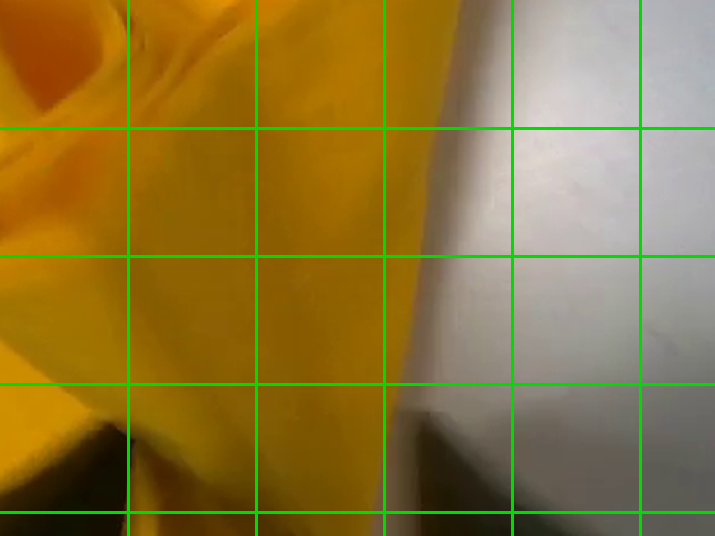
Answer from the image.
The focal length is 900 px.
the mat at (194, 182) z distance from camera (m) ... 0.163
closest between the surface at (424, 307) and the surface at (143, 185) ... surface at (143, 185)
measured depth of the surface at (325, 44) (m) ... 0.179
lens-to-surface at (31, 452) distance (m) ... 0.217
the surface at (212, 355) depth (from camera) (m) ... 0.158
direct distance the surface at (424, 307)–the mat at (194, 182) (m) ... 0.065
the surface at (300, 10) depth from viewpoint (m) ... 0.177
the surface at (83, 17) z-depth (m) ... 0.204
